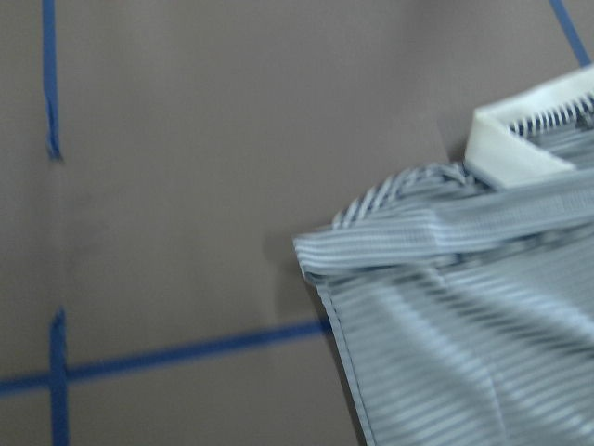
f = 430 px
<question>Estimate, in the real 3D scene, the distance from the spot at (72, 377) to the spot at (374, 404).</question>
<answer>181 mm</answer>
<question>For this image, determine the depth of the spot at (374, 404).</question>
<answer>252 mm</answer>
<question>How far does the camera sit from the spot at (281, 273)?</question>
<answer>277 mm</answer>
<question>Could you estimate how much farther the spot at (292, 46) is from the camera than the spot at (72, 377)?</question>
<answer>69 mm</answer>
